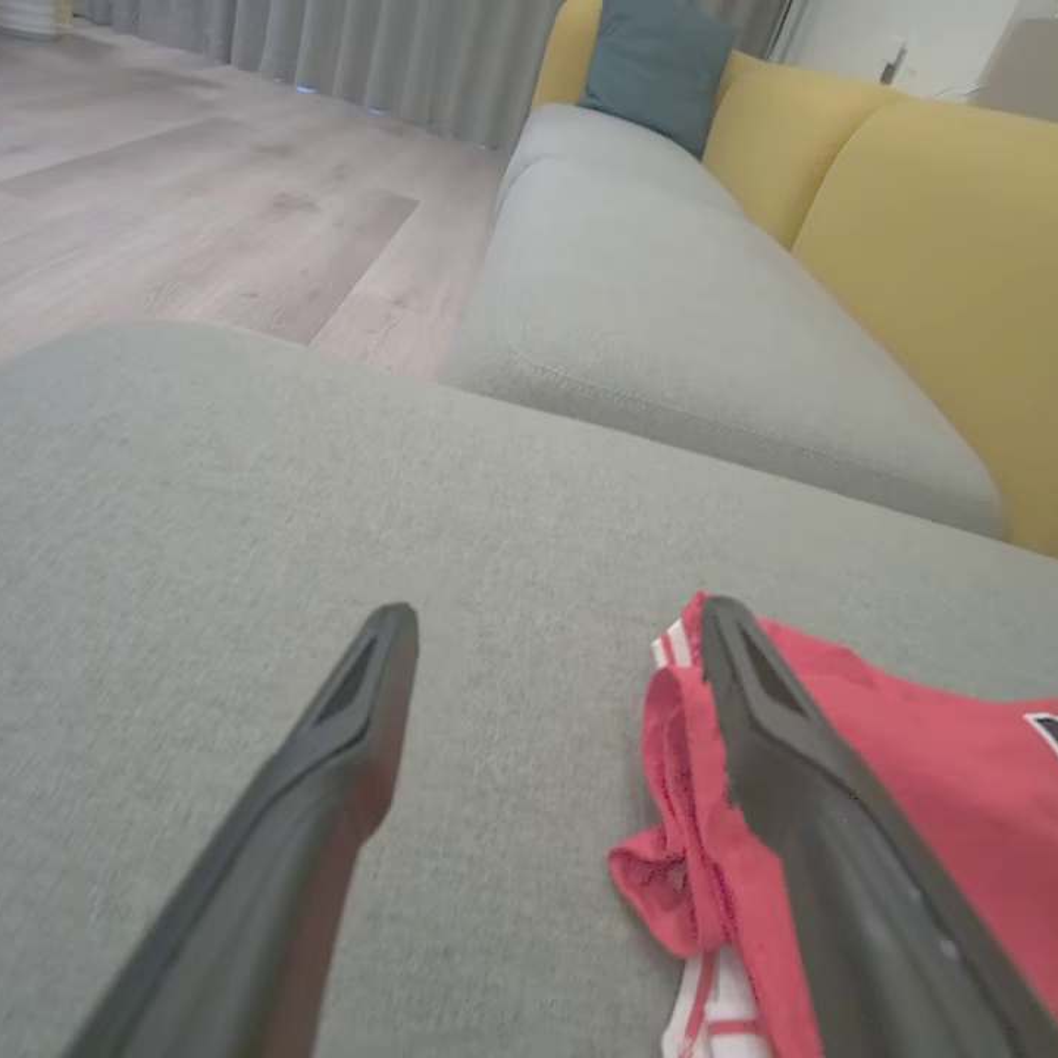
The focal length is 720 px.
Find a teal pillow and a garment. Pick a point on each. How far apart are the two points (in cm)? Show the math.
Teal pillow: at (663, 46), depth ≈ 229.5 cm
Garment: at (1021, 783), depth ≈ 22.5 cm
Difference in the image plane ≈ 175.8 cm
Depth difference = 229.5 − 22.5 = 207.0 cm
Total distance = √(difference in the image plane² + depth difference²) = √(175.8² + 207.0²) = 271.6 cm
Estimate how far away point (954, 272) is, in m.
0.954
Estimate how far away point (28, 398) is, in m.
0.325
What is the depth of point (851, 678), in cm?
27.8
